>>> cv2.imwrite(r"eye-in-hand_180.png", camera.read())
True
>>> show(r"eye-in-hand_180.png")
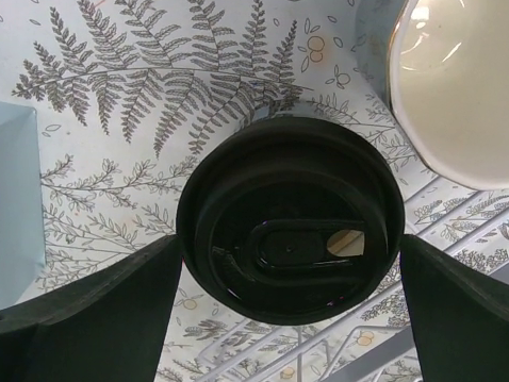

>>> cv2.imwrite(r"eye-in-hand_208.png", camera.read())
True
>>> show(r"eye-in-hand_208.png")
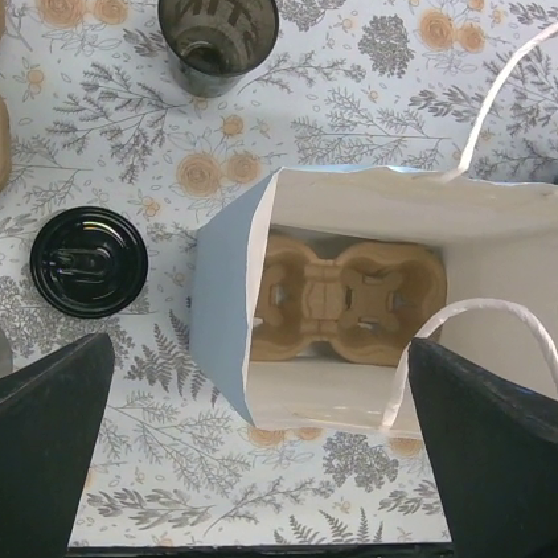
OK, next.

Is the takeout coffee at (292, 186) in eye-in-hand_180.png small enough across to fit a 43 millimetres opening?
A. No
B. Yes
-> A. No
